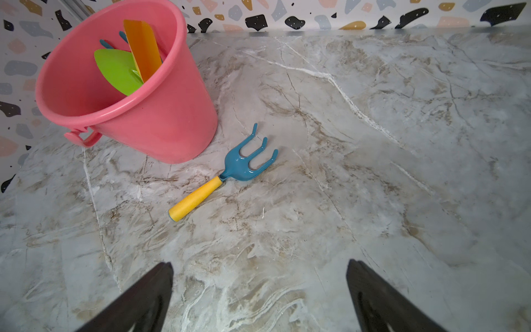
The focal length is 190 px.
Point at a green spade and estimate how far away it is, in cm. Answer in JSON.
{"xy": [116, 70], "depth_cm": 29.7}
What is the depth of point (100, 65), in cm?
28.3
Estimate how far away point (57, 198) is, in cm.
40.3
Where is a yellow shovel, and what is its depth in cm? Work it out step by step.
Location: (143, 48)
Edge pixels: (131, 52), (157, 43)
Size in pixels = √((157 - 131)² + (52 - 43)²) = 28 px
True size ≈ 4.1 cm
Depth = focal length × true size / size in pixels = 190 × 4.1 / 28 = 27.8 cm
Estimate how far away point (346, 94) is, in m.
0.36
